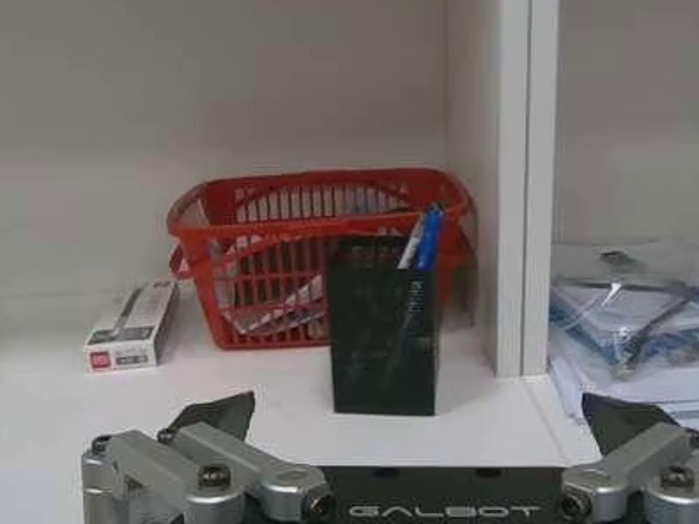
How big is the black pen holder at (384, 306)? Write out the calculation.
Actual size ≈ 12.8 cm
Opposite edges: (384, 238), (384, 413)
Size in pixels = 413 − 238 = 175 px
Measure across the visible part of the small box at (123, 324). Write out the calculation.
Actual size ≈ 6.2 cm
Opposite edges: (96, 324), (168, 324)
Size in pixels = 168 − 96 = 72 px
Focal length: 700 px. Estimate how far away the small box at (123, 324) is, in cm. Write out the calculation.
Distance = focal length × actual size ÷ size in pixels = 700 × 6.2 ÷ 72 = 60.3 cm
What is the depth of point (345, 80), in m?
0.679
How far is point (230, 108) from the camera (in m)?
0.678
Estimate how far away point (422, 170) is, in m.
0.690
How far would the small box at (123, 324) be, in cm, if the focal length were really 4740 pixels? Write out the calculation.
Distance = focal length × actual size ÷ size in pixels = 4740 × 6.2 ÷ 72 = 408.2 cm
